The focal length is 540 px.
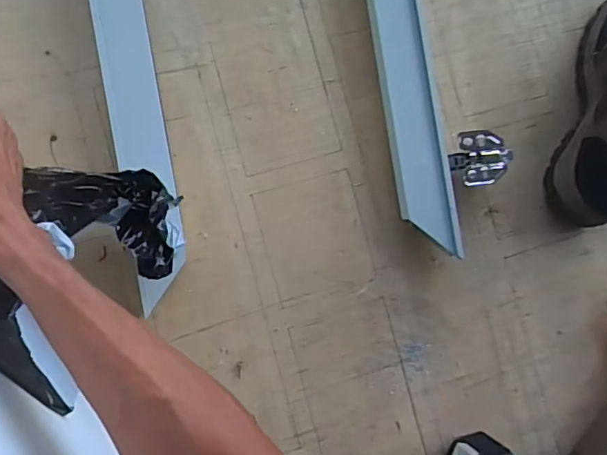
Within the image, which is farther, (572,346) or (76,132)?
(572,346)

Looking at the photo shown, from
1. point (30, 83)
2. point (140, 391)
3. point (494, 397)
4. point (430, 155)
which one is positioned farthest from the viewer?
point (494, 397)

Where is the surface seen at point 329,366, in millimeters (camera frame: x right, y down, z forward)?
(22, 134, 539)

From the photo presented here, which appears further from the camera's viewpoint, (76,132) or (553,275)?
(553,275)

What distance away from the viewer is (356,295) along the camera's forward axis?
0.547 m

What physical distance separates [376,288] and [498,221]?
0.486 feet

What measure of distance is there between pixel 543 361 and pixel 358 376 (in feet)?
0.649

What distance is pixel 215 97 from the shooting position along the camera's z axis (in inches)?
19.95

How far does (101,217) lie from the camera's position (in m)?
0.414

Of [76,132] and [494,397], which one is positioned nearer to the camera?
[76,132]

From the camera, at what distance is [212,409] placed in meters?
0.307

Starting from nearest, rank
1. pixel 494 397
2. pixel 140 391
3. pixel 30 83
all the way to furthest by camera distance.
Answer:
pixel 140 391 < pixel 30 83 < pixel 494 397

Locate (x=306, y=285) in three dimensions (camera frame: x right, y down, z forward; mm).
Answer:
(1, 55, 528)

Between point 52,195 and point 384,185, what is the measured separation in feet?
1.046

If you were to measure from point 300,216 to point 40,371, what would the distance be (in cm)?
26.8

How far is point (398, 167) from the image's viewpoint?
53.4 centimetres

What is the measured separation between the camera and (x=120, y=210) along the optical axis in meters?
0.417

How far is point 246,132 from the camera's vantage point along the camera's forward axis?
0.514 meters

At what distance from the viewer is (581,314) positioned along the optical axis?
0.609 metres

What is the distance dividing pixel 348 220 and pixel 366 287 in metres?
0.069

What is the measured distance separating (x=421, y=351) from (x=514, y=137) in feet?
0.790

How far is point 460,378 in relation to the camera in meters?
0.577

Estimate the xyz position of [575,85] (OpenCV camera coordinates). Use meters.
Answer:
(0.289, -0.155, 0.611)
